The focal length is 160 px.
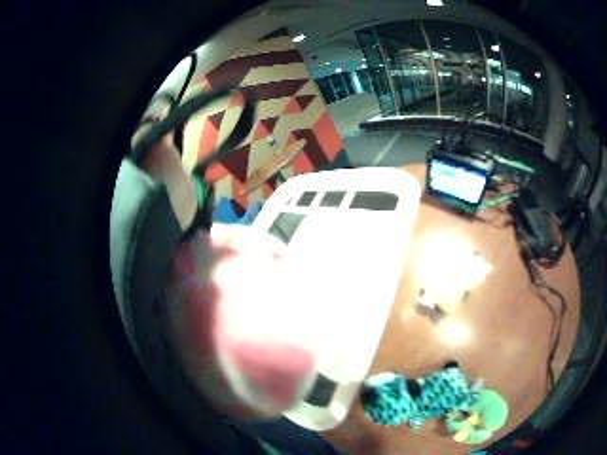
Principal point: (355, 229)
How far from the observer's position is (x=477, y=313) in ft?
0.580

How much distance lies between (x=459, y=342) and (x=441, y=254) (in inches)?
6.56

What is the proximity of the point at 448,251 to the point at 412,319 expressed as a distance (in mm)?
145

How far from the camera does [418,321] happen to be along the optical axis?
21.9cm

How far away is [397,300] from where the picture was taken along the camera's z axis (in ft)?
0.841

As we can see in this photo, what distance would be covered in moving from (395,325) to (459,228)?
230 millimetres

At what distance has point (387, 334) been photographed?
22.5cm

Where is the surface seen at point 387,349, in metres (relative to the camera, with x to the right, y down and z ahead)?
(0.054, 0.205, 0.208)

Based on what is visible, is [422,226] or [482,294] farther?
[422,226]

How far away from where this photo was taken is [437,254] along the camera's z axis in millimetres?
273

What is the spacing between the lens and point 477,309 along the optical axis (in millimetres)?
181

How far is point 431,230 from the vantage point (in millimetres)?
306

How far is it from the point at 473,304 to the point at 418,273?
0.120m

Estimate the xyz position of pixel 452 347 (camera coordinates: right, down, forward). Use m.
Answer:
(0.151, 0.186, 0.163)

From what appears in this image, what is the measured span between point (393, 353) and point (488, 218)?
33.0cm

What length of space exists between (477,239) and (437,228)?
90 millimetres

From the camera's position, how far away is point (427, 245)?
0.294 meters

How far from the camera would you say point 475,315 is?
0.580 feet

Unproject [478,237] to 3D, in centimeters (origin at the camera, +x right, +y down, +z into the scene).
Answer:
(24.8, 1.7, 24.8)
